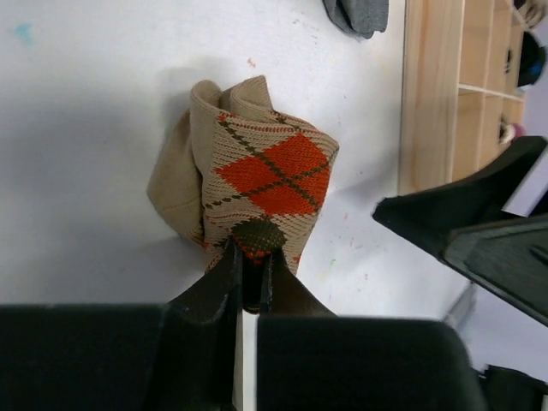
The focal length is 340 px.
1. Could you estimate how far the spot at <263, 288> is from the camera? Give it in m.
0.090
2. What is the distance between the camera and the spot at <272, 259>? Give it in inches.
4.5
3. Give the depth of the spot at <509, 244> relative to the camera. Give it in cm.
13.2
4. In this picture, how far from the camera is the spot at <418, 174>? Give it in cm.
33.7
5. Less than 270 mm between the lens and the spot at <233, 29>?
yes
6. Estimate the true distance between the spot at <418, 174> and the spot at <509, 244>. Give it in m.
0.217
